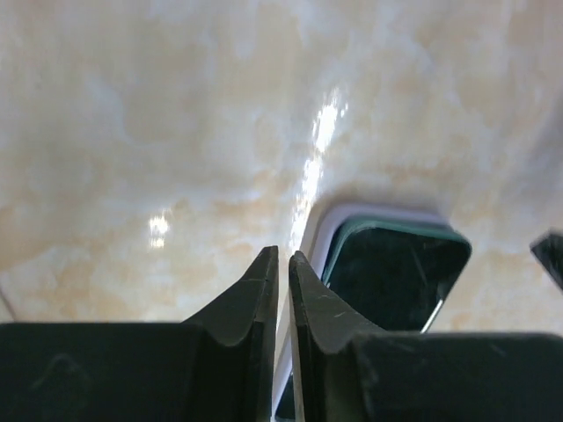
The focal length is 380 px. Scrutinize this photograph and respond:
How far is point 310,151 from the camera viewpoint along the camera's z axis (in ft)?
0.57

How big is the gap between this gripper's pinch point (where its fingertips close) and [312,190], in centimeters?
4.8

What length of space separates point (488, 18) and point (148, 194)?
0.17m

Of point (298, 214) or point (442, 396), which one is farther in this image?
point (298, 214)

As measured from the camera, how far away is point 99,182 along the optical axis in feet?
0.52

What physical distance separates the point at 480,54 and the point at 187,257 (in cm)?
16.7

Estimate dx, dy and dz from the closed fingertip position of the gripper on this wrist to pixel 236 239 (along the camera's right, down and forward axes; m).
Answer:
(-0.022, -0.005, 0.036)

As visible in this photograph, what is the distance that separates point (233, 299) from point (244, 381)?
0.104ft

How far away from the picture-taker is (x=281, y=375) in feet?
0.70

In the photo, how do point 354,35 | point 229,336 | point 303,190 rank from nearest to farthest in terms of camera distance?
point 229,336 → point 354,35 → point 303,190

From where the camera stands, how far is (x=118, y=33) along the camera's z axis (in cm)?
13.9

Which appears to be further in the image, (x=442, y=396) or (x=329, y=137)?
(x=329, y=137)

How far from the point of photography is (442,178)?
0.648ft

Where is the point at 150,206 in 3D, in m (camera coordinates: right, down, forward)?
(-0.058, -0.002, 0.169)

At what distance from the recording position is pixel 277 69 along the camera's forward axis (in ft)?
0.51

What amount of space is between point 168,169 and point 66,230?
0.172ft

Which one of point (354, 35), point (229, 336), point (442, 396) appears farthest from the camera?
point (354, 35)

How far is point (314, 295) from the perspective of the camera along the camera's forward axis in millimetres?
97

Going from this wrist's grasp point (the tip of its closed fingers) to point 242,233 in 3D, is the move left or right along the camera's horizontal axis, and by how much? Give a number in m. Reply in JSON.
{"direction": "left", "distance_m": 0.019}

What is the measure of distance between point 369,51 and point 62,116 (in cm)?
12.7

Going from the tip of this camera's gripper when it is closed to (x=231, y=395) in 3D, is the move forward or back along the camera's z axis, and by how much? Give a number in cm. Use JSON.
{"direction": "back", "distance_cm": 9.5}

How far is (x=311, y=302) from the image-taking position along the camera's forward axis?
0.300ft

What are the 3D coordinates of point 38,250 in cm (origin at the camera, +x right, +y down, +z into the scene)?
(-10.7, 1.7, 16.5)

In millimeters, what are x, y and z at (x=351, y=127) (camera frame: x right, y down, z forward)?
(32, -38, 175)

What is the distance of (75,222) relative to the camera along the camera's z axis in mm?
164

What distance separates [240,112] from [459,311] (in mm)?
189

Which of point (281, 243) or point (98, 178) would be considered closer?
point (98, 178)
